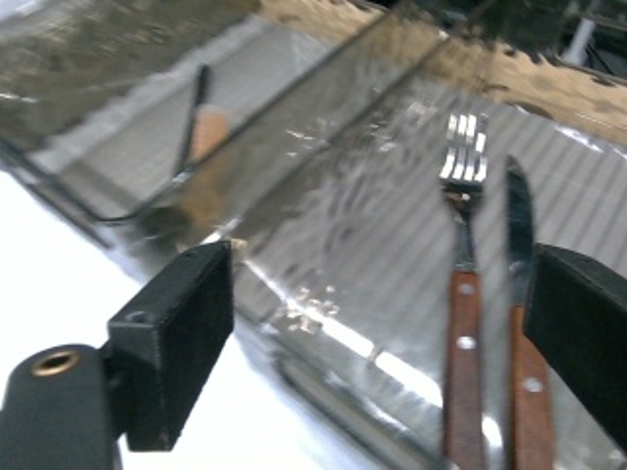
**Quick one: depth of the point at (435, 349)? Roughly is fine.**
0.19 m

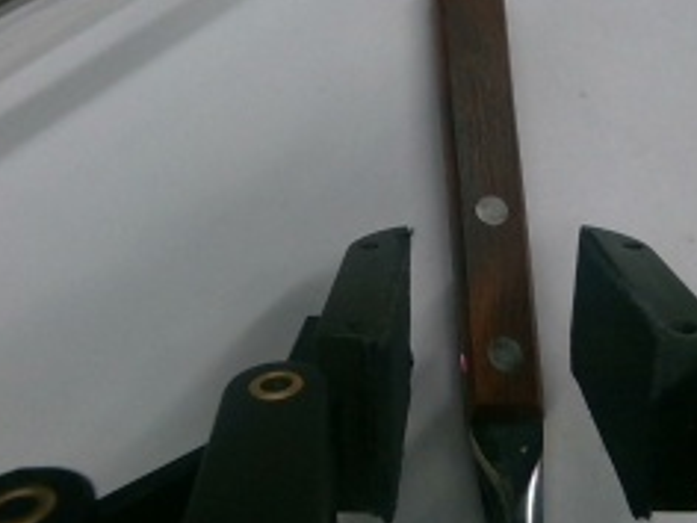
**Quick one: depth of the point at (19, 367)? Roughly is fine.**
0.12 m

